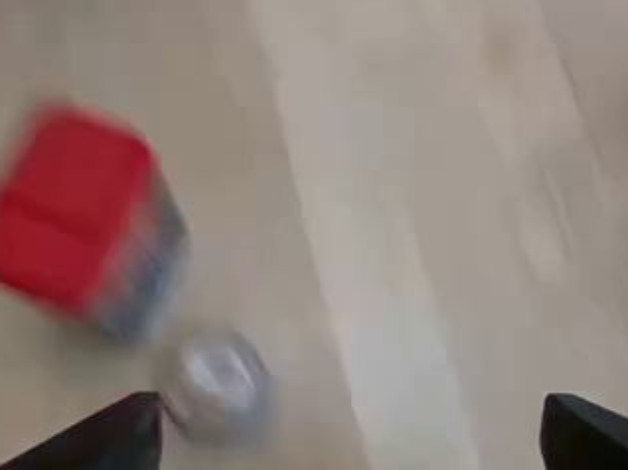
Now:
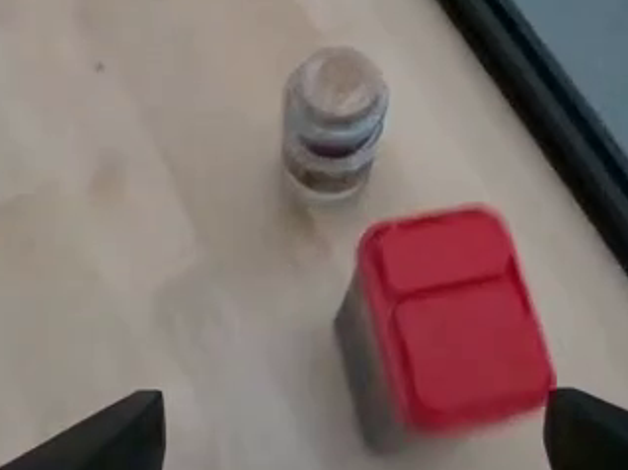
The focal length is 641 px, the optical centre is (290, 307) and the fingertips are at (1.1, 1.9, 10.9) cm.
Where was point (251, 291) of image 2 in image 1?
[619, 171]
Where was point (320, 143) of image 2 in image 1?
out of view
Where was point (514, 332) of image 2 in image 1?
out of view
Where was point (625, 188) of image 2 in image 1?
out of view
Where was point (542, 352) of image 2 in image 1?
out of view
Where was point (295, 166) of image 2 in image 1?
out of view
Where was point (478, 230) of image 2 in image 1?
out of view
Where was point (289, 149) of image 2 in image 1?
out of view
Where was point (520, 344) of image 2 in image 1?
out of view
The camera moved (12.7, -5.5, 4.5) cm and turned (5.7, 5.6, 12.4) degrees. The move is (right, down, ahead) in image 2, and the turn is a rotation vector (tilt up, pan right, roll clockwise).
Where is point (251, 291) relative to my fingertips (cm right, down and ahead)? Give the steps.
Same point in image 1: (619, 171)
Lens distortion: small
Without the rotation = (619, 171) rotated by (-5.7, -5.6, -12.4) degrees = (511, 184)
Parallax in x = 511 - 251 = 260 px
Pixels from centre = 511 - 290 = 221 px
Depth = (focal length * move right - pixels from centre * move ahead) / parallax = (641 * 12.7 - 221 * 4.5) / 260 = (8140.7 - 994.5) / 260 = 7146.2 / 260 = 27.5 cm
Right of the camera = (x - centre x) * depth / focal length = (251 - 290) * 27.5 / 641 = -1.7 cm
Down from the camera = (y - centre y) * depth / focal length = (291 - 307) * 27.5 / 641 = -0.7 cm
Offset = (right, down, depth) - fingertips = (-1.7, -0.7, 27.5) - (1.1, 1.9, 10.9) = (-2.8, -2.6, 16.6) cm
Between the fingers? no
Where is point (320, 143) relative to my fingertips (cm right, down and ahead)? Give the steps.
Same point in image 1: out of view, so can't triangulate
Estimated depth: about 24.3 cm
Right of the camera = (x - centre x) * depth / focal length = (320 - 290) * 24.3 / 641 = 1.1 cm
Down from the camera = (y - centre y) * depth / focal length = (143 - 307) * 24.3 / 641 = -6.2 cm
Offset = (right, down, depth) - fingertips = (1.1, -6.2, 24.3) - (1.1, 1.9, 10.9) = (0.0, -8.1, 13.4) cm
Between the fingers? no
